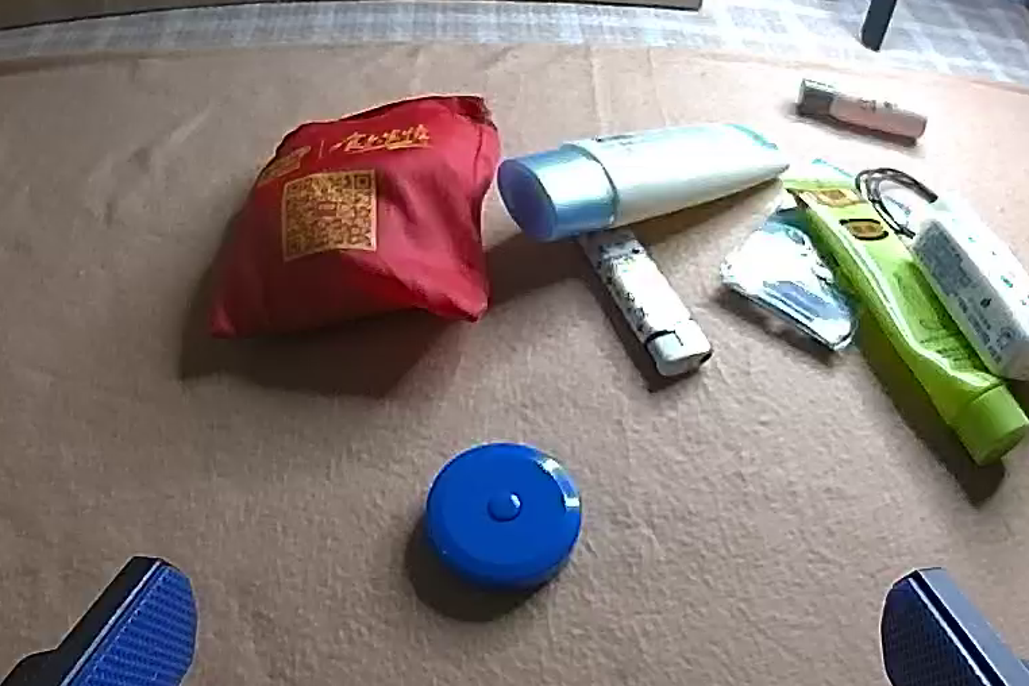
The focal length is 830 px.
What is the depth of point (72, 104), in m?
0.400
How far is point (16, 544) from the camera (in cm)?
24.8
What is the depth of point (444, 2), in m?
0.478
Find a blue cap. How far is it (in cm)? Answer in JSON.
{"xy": [503, 512], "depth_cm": 26.0}
